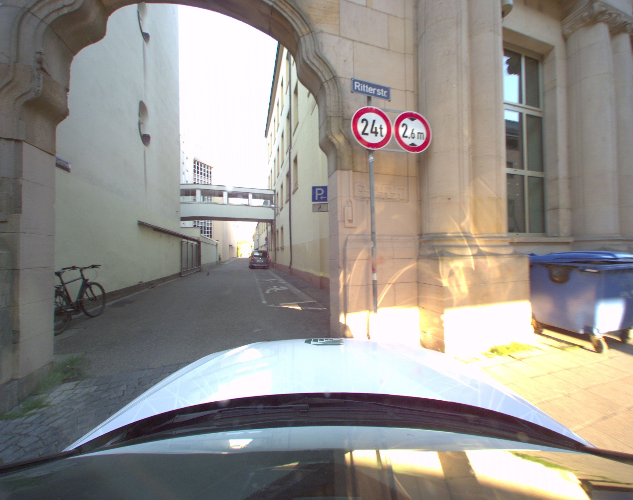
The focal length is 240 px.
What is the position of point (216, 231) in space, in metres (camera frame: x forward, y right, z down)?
(36.12, -15.93, -2.63)

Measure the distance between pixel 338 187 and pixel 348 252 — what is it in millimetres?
941

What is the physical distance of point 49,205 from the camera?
2.63 m

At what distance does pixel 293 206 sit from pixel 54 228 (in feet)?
36.1

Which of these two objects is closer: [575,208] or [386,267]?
[386,267]

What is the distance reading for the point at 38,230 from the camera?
2478 mm

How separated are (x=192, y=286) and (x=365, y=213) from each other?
7920mm

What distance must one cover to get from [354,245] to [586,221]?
4.85m

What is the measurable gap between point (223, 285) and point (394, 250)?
7.76m

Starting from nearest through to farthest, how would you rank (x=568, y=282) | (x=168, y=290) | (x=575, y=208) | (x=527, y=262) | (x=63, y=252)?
(x=63, y=252) → (x=568, y=282) → (x=527, y=262) → (x=575, y=208) → (x=168, y=290)

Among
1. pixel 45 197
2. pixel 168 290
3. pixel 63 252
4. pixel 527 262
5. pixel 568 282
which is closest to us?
pixel 45 197

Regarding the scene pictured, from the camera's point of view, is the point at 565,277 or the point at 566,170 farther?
the point at 566,170

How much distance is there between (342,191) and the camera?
3.45 metres

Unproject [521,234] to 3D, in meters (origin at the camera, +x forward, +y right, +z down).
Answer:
(4.77, 4.04, -0.29)

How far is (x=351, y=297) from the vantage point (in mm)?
3298

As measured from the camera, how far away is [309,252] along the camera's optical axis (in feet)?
33.2

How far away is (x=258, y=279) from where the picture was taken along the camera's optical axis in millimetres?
11198

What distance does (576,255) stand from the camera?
11.0 feet

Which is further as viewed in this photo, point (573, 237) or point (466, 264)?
point (573, 237)

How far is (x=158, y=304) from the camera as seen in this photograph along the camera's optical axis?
5819 millimetres

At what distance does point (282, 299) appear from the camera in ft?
21.5

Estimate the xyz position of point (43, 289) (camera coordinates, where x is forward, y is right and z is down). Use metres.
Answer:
(2.53, -2.97, 0.43)

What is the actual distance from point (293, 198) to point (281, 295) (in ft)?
24.6
